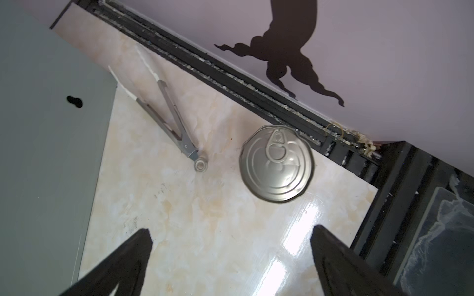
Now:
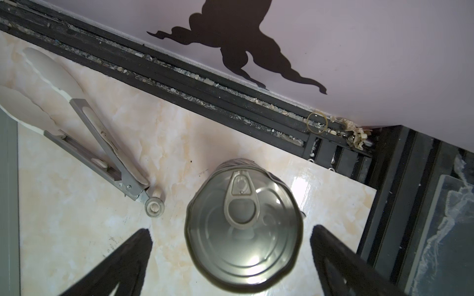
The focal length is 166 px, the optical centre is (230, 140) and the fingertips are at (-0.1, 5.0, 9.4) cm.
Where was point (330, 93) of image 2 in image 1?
[348, 106]
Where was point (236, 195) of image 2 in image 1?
[274, 142]
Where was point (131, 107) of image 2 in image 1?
[194, 93]
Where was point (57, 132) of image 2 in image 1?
[142, 101]
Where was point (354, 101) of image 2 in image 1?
[366, 115]
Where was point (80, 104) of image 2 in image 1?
[163, 84]
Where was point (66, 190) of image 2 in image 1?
[138, 143]
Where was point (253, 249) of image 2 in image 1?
[281, 177]
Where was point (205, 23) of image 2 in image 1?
[263, 43]
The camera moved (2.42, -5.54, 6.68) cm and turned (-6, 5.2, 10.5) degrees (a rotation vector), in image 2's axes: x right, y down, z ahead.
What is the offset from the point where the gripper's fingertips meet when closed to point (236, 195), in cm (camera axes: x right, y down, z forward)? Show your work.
Same point in image 1: (274, 142)
Lens distortion: small
Without the rotation = (274, 142) rotated by (6, -5.2, -10.5) degrees = (257, 118)
Shift in y = 118 - 195 = -77 px
Pixels from centre = 118 - 140 = -22 px
Depth = (focal length · move down - pixels from centre · move ahead) / shift = (166 · (-5.54) - (-22) · 6.68) / (-77) = (-919.64 - (-146.96)) / (-77) = -772.68 / (-77) = 10.0 cm
Right of the camera ≈ 0.4 cm
Down from the camera ≈ 3.1 cm
Offset = (right, down, depth) - fingertips = (0.4, 3.1, 10.0) - (-0.1, 5.0, 9.4) = (0.5, -1.9, 0.6) cm
Is that point where the fingertips would close? maybe
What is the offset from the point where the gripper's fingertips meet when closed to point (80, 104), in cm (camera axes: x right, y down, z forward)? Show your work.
Same point in image 1: (163, 84)
Lens distortion: small
Without the rotation = (163, 84) rotated by (6, -5.2, -10.5) degrees = (130, 77)
Shift in x = 130 - 80 = 50 px
Pixels from centre = 130 - 230 = -100 px
Depth = (focal length · move right - pixels from centre · move ahead) / shift = (166 · 2.42 - (-100) · 6.68) / 50 = (401.72 - (-668)) / 50 = 1069.72 / 50 = 21.4 cm
Right of the camera ≈ -19.3 cm
Down from the camera ≈ -4.2 cm
Offset = (right, down, depth) - fingertips = (-19.3, -4.2, 21.4) - (-0.1, 5.0, 9.4) = (-19.2, -9.2, 12.0) cm
Is that point where the fingertips would close? no
